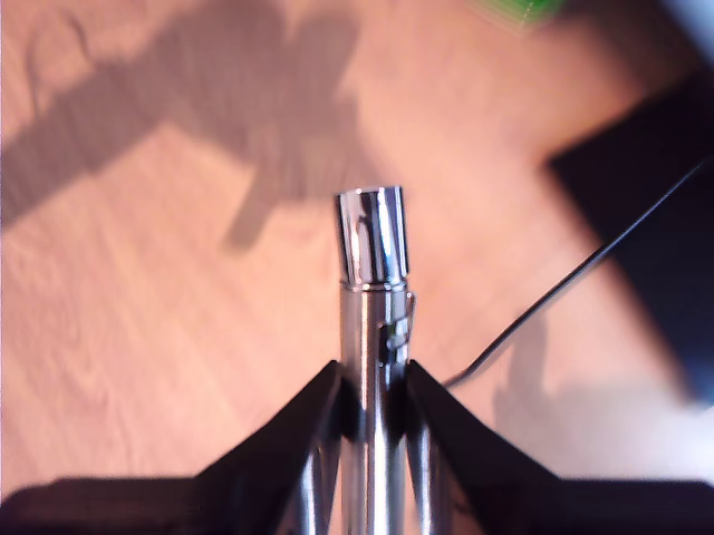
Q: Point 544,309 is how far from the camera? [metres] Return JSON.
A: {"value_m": 0.33}
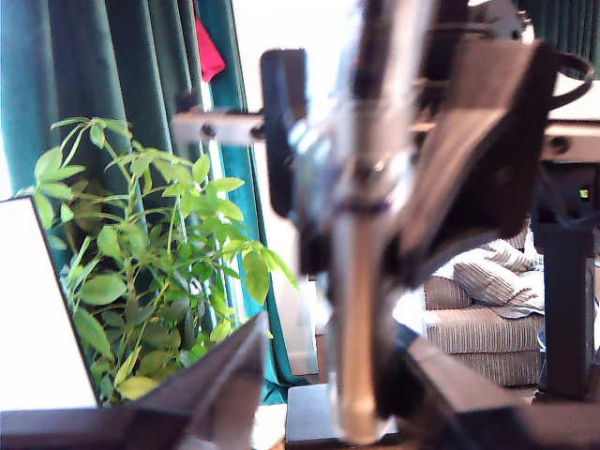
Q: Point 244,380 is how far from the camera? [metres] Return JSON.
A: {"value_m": 0.10}
